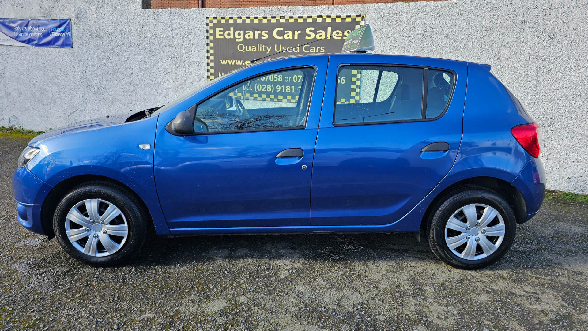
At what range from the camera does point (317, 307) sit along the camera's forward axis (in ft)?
8.52

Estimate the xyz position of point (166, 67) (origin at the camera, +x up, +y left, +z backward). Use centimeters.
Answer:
(172, 224, -689)

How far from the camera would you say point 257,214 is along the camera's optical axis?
299 centimetres

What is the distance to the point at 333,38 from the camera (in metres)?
6.11

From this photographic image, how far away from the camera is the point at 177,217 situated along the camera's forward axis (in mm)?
2982

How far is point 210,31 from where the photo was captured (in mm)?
6617

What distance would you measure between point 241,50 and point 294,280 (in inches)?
183

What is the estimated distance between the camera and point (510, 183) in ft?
9.79

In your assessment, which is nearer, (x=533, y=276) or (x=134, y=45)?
(x=533, y=276)

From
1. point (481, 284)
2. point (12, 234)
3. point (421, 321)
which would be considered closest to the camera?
point (421, 321)

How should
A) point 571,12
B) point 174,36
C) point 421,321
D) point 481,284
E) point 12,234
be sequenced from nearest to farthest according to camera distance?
point 421,321
point 481,284
point 12,234
point 571,12
point 174,36

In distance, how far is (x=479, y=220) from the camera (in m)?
3.02

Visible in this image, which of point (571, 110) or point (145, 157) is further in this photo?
point (571, 110)

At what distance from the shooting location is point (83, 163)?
2842mm

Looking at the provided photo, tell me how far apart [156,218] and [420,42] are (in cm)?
451

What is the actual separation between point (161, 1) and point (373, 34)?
159 inches

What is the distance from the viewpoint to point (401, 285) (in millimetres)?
2893

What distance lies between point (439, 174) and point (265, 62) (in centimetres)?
158

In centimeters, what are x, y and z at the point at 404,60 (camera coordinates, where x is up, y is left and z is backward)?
(83, -87, -309)

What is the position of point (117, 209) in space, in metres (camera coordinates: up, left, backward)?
(-0.33, 1.31, -2.92)

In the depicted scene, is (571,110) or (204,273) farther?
(571,110)

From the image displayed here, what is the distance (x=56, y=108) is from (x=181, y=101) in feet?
19.7

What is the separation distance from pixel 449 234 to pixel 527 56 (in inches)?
135
